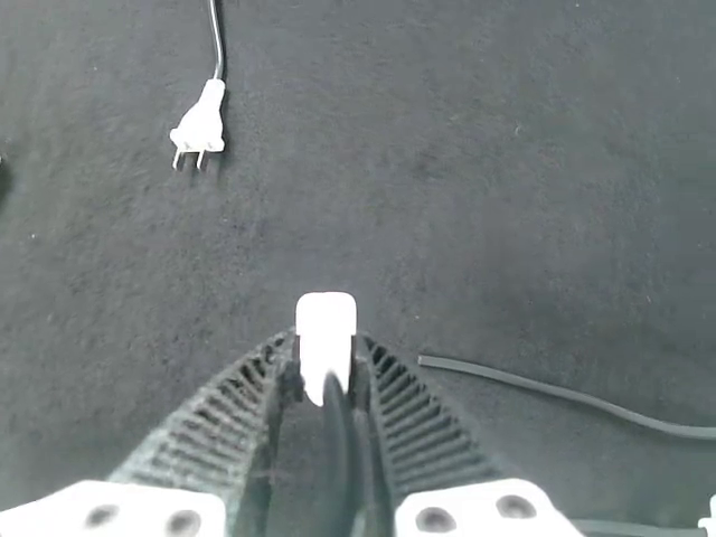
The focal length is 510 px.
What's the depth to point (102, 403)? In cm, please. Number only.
22.6
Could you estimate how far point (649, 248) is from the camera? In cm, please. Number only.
23.0
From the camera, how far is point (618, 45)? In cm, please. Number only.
24.6
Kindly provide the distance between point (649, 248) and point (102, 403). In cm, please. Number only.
25.4
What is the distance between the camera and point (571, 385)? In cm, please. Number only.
22.2
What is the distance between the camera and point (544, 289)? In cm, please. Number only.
22.8
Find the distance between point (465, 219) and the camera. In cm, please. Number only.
23.4
